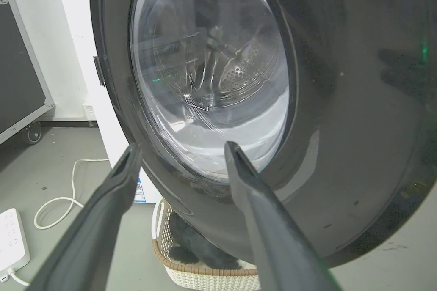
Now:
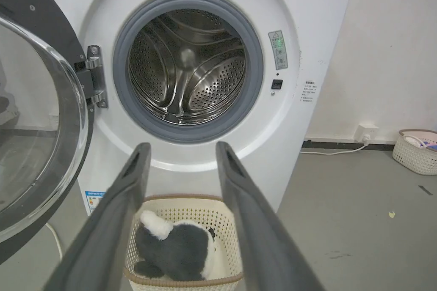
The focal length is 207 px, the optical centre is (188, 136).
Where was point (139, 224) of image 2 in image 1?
[172, 210]
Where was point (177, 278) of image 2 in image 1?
[212, 264]
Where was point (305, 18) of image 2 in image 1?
out of view
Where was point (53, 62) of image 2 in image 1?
moved
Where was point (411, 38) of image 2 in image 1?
out of view
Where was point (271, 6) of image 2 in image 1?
out of view
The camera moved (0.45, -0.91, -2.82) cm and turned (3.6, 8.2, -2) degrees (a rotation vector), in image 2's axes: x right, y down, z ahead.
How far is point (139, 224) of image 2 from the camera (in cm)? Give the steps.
In image 1: (172, 210)
Lens distortion: small
With the camera's turn undone = (172, 210) rotated by (-3.6, -8.2, 2) degrees = (138, 226)
Shift in y = 226 - 224 = 2 px, too small to triangulate
Depth ≈ 54.1 cm
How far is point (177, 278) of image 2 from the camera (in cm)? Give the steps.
In image 1: (212, 264)
Lens distortion: small
With the camera's turn undone = (212, 264) rotated by (-3.6, -8.2, 2) degrees = (178, 282)
Shift in y = 282 - 278 = 4 px, too small to triangulate
Depth ≈ 47.7 cm
